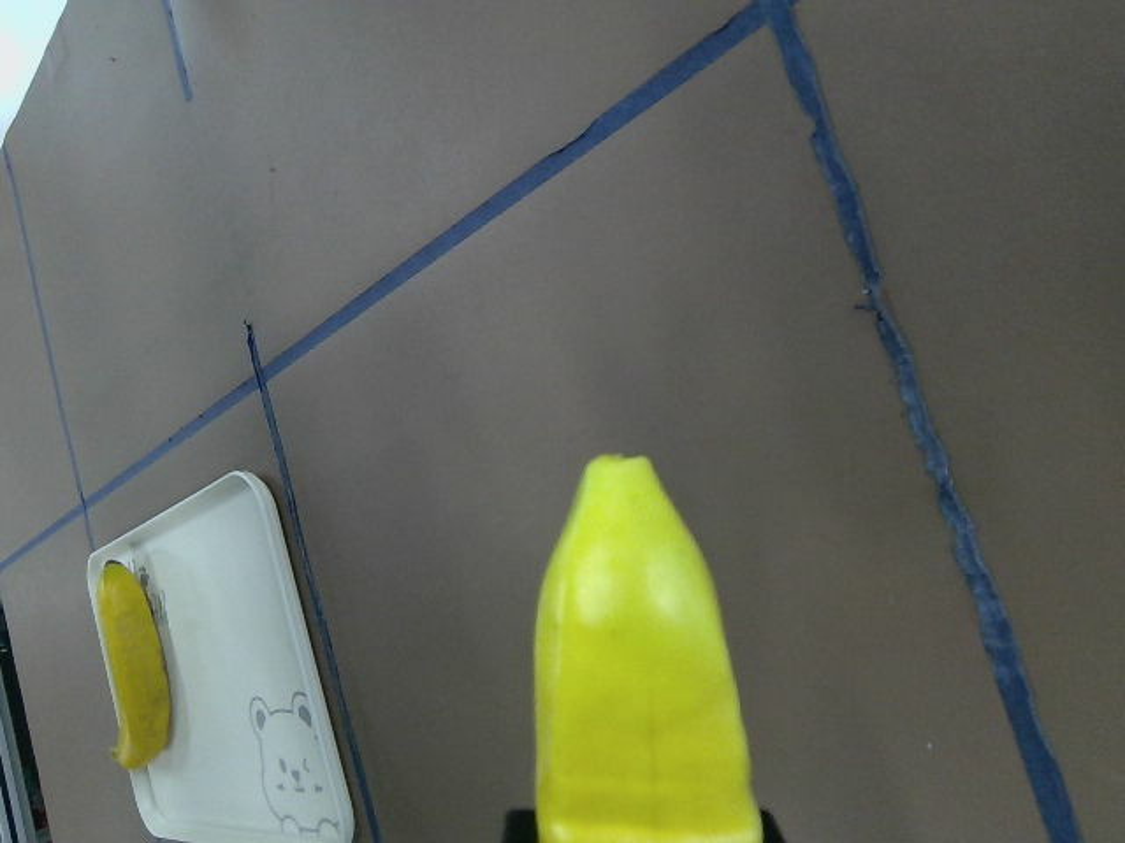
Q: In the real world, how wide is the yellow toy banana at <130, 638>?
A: 43 millimeters
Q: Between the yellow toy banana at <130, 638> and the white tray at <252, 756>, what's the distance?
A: 175 millimeters
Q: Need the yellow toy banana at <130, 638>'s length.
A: 169 millimeters
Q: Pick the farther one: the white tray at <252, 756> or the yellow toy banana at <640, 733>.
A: The white tray
